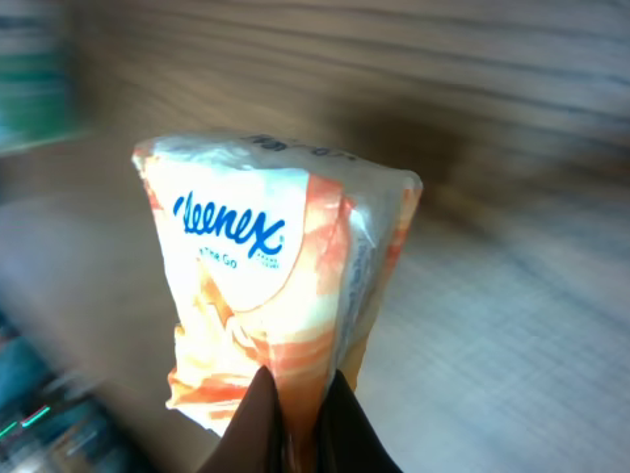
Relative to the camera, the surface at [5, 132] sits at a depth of 21.9 centimeters.
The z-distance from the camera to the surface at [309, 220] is 7.7 centimeters.
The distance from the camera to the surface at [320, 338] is 7.7 centimeters.
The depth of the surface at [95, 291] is 33.2 centimeters.
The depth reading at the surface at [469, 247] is 12.0 centimeters.
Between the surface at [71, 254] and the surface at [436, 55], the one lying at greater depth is the surface at [71, 254].
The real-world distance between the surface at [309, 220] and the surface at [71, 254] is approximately 32.2 centimeters.
